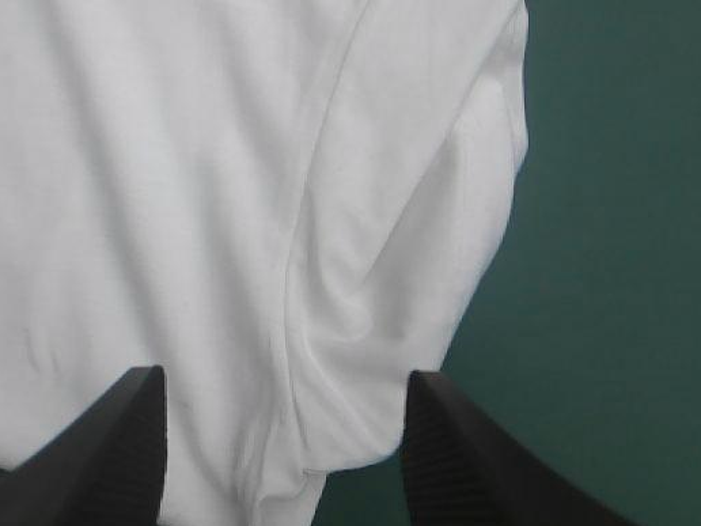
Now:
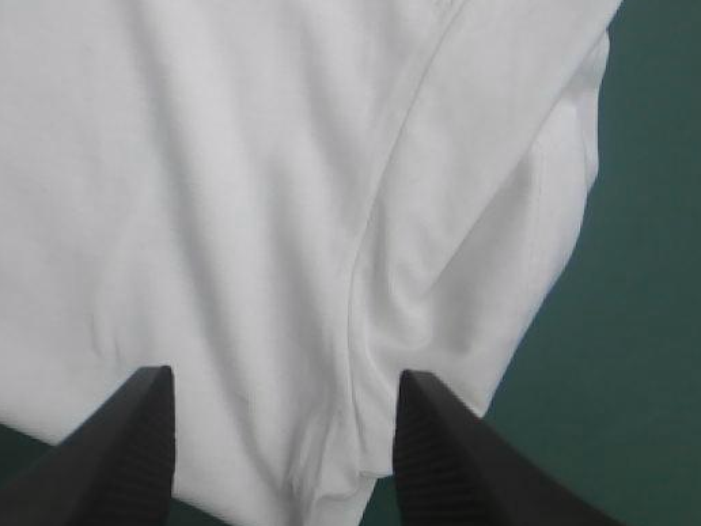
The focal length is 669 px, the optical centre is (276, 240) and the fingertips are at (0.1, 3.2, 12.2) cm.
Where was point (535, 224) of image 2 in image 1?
[465, 205]
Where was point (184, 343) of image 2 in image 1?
[122, 350]
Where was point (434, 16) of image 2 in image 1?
[349, 1]
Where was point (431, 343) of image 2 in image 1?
[368, 333]
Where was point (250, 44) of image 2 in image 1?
[170, 41]
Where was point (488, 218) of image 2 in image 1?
[417, 201]
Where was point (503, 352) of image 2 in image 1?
[439, 338]
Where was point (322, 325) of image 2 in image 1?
[259, 322]
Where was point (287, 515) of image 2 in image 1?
[235, 520]
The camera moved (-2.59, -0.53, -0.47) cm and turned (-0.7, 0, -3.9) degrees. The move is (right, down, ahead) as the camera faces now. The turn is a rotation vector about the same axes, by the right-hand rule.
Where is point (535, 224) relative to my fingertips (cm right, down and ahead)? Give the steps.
Match in image 1: (465, 205)
Lens distortion: small
Without the rotation = (465, 205) rotated by (0.7, 0, 3.9) degrees = (467, 210)
Disparity in x = 467 − 535 = -68 px
Pixels from centre = 467 − 276 = 191 px
Depth = (focal length × move right − pixels from centre × move ahead) ÷ disparity = (669 × (-2.59) − 191 × (-0.47)) ÷ (-68) = (-1732.71 − (-89.77)) ÷ (-68) = -1642.94 ÷ (-68) = 24.2 cm
Right of the camera = (x − centre x) × depth ÷ focal length = (535 − 276) × 24.2 ÷ 669 = 9.4 cm
Down from the camera = (y − centre y) × depth ÷ focal length = (224 − 240) × 24.2 ÷ 669 = -0.6 cm
Offset = (right, down, depth) − fingertips = (9.4, -0.6, 24.2) − (0.1, 3.2, 12.2) = (9.3, -3.8, 12.0) cm
Would closing now pinch that exact spot? no
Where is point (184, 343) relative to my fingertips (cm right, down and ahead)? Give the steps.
Match in image 1: (122, 350)
Lens distortion: small
Without the rotation = (122, 350) rotated by (0.7, 0, 3.9) degrees = (115, 331)
Disparity in x = 115 − 184 = -69 px
Pixels from centre = 115 − 276 = -161 px
Depth = (focal length × move right − pixels from centre × move ahead) ÷ disparity = (669 × (-2.59) − (-161) × (-0.47)) ÷ (-69) = (-1732.71 − 75.67) ÷ (-69) = -1808.38 ÷ (-69) = 26.2 cm
Right of the camera = (x − centre x) × depth ÷ focal length = (184 − 276) × 26.2 ÷ 669 = -3.6 cm
Down from the camera = (y − centre y) × depth ÷ focal length = (343 − 240) × 26.2 ÷ 669 = 4.0 cm
Offset = (right, down, depth) − fingertips = (-3.6, 4.0, 26.2) − (0.1, 3.2, 12.2) = (-3.7, 0.8, 14.0) cm
Would closing now pinch that exact spot? no
